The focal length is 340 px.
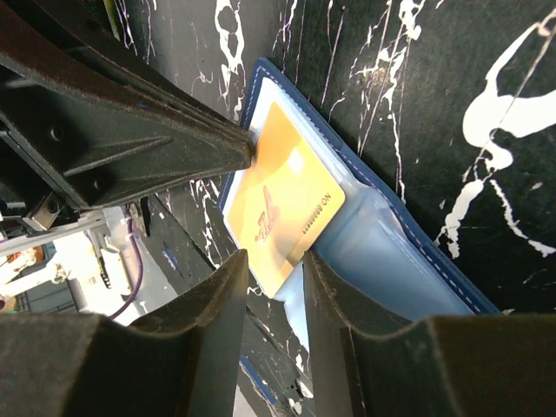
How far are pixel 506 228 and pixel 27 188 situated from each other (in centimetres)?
17.7

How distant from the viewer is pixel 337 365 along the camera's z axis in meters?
0.07

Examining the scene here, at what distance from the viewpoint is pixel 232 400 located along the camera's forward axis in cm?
10.0

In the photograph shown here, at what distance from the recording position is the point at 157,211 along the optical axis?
1.259 feet

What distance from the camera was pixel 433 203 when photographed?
103 mm

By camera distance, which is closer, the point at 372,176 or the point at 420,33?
the point at 420,33

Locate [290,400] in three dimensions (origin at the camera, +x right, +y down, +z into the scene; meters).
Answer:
(0.009, 0.139, 0.250)

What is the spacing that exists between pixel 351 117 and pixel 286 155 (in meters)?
0.03

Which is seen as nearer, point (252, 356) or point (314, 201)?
point (314, 201)

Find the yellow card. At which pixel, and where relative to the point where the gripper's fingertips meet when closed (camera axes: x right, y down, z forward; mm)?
[278,208], offset (1, -21, 5)

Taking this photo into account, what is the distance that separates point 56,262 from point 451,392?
1.58 meters

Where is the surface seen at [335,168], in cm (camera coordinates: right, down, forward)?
(2.1, -1.6, 12.2)

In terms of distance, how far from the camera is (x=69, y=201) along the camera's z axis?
0.513 ft

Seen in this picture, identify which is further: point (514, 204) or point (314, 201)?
point (314, 201)

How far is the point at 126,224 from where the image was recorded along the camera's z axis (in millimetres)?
573

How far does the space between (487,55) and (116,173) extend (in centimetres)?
15.2

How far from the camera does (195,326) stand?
0.07 metres

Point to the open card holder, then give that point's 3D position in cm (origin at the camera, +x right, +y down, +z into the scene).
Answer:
(391, 234), at (3.7, 0.7, 11.1)

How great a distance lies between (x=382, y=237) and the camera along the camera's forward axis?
0.374 feet
